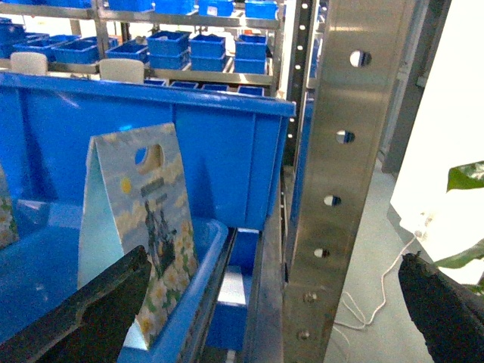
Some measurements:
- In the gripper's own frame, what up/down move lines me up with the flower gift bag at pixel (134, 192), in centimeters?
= down: 4.0
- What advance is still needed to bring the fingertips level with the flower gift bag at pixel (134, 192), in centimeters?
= 10.7
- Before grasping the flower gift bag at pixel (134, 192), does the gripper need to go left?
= Yes.
